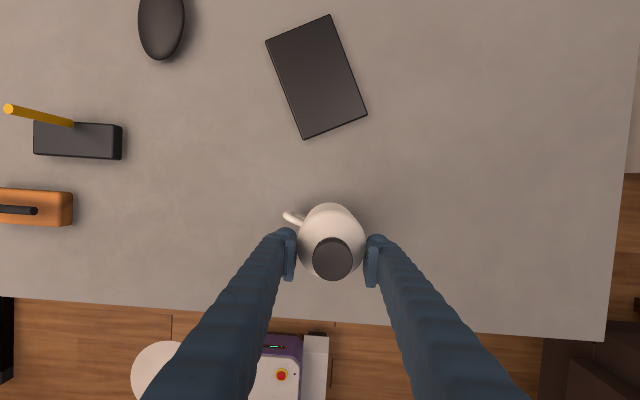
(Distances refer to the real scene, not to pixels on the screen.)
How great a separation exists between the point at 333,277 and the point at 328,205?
12.8 cm

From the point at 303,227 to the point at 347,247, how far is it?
0.068 metres

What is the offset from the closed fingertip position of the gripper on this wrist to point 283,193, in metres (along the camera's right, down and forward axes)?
(-0.074, -0.067, 0.218)

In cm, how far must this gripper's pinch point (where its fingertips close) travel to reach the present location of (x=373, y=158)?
25.9

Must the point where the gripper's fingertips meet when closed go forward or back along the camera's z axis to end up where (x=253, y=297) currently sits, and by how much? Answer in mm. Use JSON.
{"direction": "back", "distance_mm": 161}

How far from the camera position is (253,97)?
1.668 ft

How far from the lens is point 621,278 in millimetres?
1261

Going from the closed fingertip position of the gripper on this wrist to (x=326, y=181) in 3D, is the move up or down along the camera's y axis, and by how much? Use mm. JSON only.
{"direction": "up", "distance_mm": 88}

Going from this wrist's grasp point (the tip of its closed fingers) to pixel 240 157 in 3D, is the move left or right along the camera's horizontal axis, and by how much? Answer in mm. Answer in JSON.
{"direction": "left", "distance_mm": 148}

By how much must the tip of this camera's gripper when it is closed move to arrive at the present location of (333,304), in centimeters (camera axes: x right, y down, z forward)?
(1.4, 12.9, 22.6)

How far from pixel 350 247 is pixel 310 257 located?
38 millimetres

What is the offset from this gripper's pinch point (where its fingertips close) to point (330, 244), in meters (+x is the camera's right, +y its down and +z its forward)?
(-0.002, -0.021, -0.069)

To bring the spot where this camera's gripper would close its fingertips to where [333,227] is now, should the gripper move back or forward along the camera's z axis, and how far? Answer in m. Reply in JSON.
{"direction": "back", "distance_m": 0.029}

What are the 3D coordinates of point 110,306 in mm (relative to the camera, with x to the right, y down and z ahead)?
(-937, 476, 1324)

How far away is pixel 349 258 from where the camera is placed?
0.229m

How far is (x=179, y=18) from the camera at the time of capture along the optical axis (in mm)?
477

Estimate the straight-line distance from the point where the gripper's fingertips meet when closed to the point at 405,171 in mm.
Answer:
272

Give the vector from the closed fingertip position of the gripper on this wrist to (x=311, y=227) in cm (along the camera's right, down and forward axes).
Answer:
(-1.8, -3.0, -2.0)

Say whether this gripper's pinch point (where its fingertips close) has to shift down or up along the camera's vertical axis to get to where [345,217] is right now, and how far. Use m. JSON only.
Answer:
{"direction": "up", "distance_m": 0.039}

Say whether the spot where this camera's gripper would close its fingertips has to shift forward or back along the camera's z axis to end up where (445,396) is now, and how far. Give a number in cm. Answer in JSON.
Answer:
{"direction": "back", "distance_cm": 21.1}
